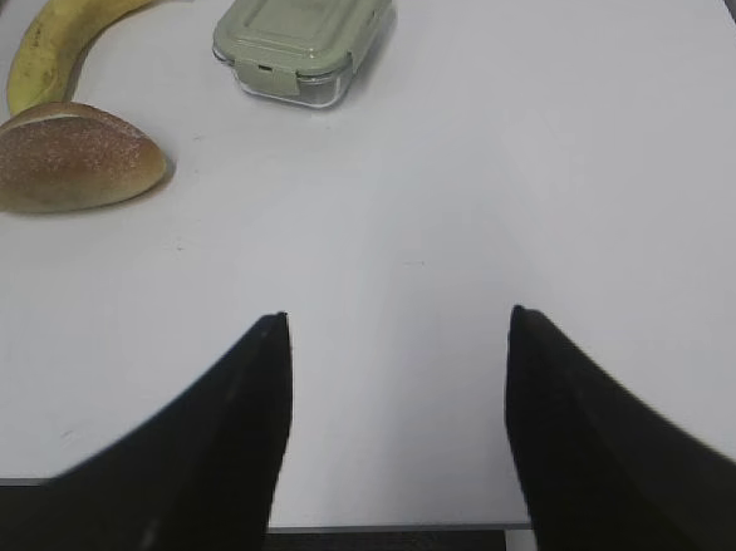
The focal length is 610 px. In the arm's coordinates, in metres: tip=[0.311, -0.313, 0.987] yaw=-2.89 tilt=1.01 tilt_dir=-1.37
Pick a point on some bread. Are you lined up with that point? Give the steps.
Bread: at (68, 172)
Where the gripper would land if lowered straight down: (360, 524)
Offset right in the image ≈ -0.178 m
Offset up in the image ≈ 0.190 m
Image right, in the arm's axes = (cos(yaw), sin(yaw)) = (cos(-2.89), sin(-2.89)) = (-0.969, -0.249)
Image up, in the arm's axes = (-sin(yaw), cos(yaw)) = (0.249, -0.969)
Move = offset right * image right + offset up * image up = -0.178 * (-0.969, -0.249) + 0.190 * (0.249, -0.969) = (0.220, -0.140) m
Goal = tip + move = (0.311, -0.313) + (0.220, -0.140) = (0.531, -0.453) m
Length of the move = sqrt(0.220^2 + (-0.140)^2) = 0.261 m
Lined up (within 0.02 m)? 0.261 >= 0.02, so no
